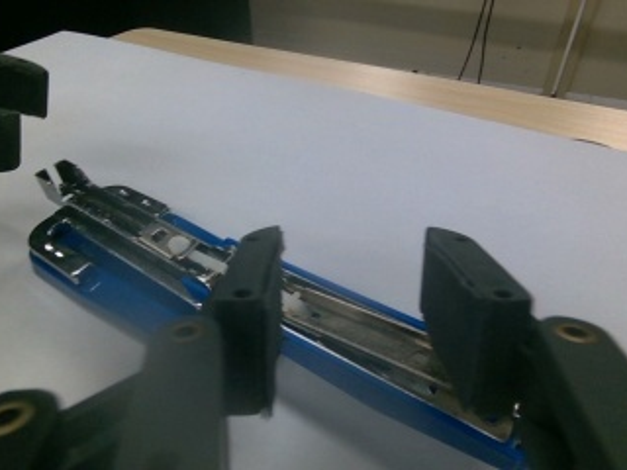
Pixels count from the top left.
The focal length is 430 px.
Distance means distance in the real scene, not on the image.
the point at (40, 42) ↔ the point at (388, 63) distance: 1126 mm
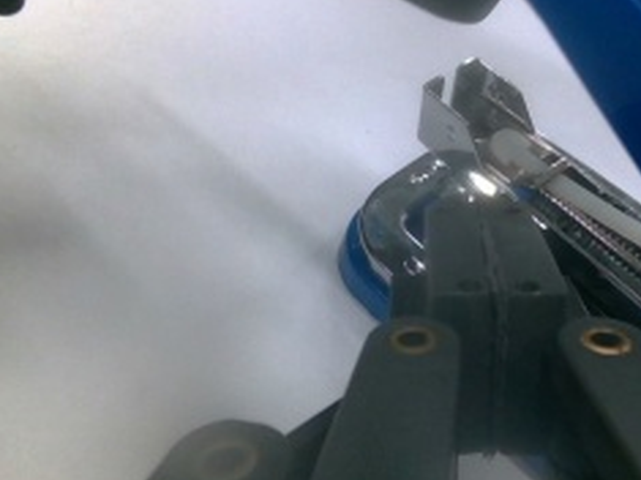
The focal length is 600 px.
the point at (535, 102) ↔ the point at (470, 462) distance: 103 mm
